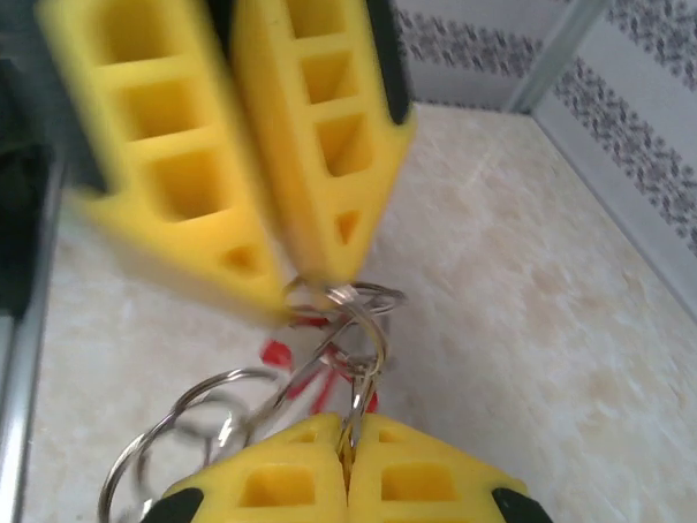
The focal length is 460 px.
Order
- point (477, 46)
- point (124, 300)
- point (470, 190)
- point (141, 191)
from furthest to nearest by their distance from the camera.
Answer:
point (477, 46)
point (470, 190)
point (124, 300)
point (141, 191)

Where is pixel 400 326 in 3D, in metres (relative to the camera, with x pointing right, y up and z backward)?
(0.049, -0.062, -0.430)

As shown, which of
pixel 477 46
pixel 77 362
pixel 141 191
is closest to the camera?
pixel 141 191

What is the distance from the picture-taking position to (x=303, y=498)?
7.1 centimetres

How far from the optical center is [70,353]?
1.072 ft

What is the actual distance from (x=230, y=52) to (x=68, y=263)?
36.0 cm

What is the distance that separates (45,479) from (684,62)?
833 millimetres

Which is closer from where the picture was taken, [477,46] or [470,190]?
[470,190]

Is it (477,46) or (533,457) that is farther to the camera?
(477,46)

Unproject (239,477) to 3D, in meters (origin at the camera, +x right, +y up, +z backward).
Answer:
(-0.016, -0.032, -0.067)

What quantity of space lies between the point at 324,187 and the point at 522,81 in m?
0.873

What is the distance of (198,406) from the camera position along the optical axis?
330 mm

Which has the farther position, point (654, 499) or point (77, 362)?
point (654, 499)

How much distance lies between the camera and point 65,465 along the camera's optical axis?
282 mm

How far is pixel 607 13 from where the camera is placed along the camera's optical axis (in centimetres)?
71.3

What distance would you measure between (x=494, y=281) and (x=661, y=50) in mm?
447

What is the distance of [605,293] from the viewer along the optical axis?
1.814ft

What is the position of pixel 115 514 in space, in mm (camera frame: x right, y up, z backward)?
(-144, -157, -275)

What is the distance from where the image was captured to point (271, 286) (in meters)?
0.076

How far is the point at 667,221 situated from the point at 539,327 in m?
0.316

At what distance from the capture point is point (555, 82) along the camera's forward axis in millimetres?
805

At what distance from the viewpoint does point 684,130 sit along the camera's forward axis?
2.018 ft
